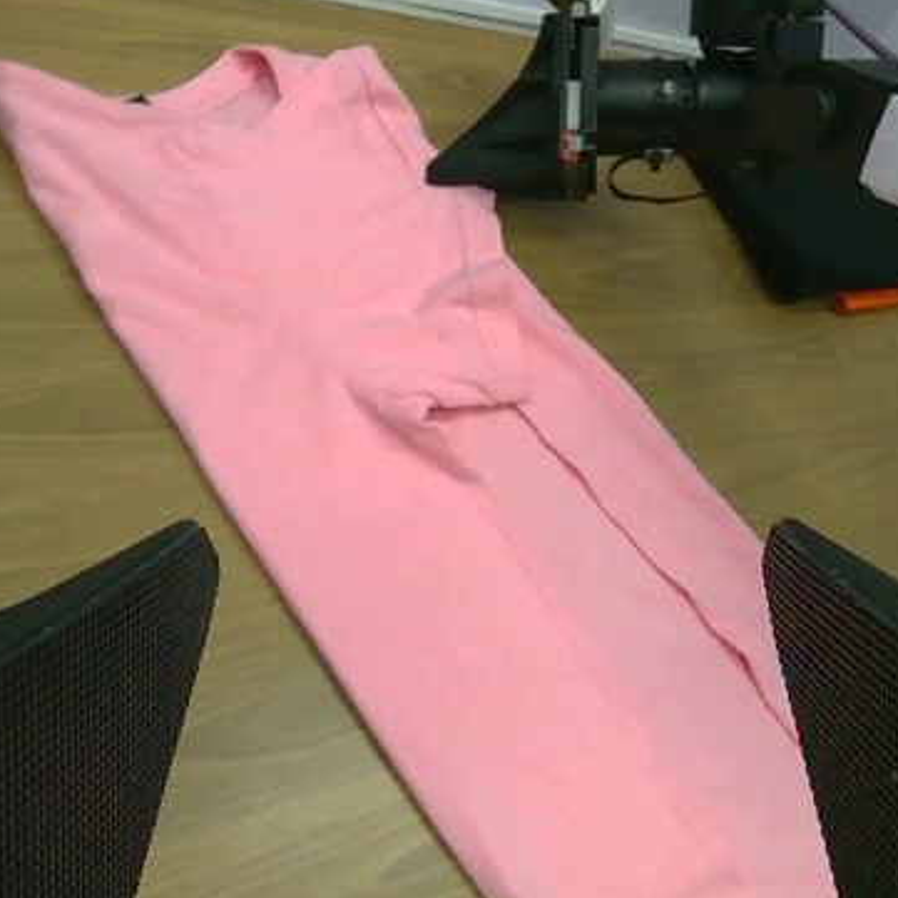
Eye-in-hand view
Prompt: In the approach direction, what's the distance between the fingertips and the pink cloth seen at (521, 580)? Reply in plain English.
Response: Counting only the direction the gripper points, the pink cloth seen at (521, 580) is ahead of the jaw tips by 153 mm.

